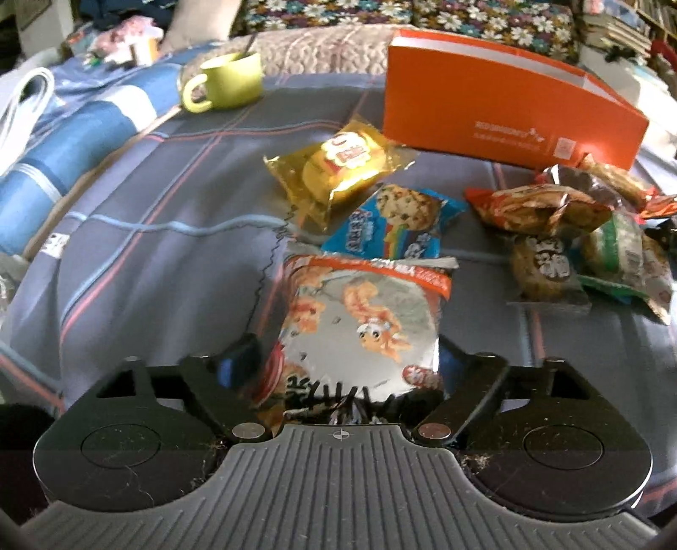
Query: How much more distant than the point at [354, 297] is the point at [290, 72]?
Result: around 63.7 cm
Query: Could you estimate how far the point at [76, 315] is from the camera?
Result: around 17.5 cm
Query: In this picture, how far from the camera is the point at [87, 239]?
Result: around 23.1 cm
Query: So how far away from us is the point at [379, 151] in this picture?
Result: around 24.0 cm
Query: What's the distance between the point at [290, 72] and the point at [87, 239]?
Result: around 74.1 cm
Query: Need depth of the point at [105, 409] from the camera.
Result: around 5.5 cm
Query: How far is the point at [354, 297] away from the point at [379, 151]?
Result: around 16.0 cm
